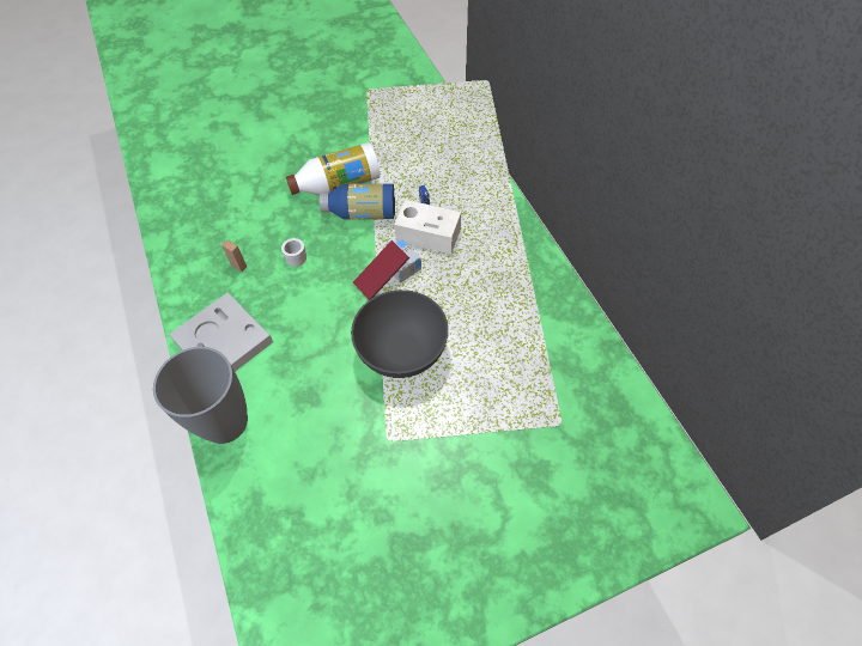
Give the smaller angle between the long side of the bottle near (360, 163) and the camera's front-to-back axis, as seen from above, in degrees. 70°.
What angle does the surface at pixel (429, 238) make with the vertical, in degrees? 1°.
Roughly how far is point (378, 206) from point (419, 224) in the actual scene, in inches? 3 inches.
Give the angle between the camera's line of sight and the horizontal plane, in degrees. 58°.
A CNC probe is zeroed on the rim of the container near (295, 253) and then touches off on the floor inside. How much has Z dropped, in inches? 1 inch.
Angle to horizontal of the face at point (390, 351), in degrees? 0°.
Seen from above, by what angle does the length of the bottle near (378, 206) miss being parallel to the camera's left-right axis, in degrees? 0°.
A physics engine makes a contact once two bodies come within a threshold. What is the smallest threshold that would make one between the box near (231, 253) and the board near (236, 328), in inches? 2 inches.
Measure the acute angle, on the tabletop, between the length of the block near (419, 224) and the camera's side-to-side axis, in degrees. 17°.
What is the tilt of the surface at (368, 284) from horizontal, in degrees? 28°.
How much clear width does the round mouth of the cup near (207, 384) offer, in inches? 3 inches.
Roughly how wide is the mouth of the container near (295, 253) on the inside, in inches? 1 inch.
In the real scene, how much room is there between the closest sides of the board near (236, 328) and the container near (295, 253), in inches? 4 inches.
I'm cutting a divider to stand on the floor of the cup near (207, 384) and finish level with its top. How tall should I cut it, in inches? 5 inches.
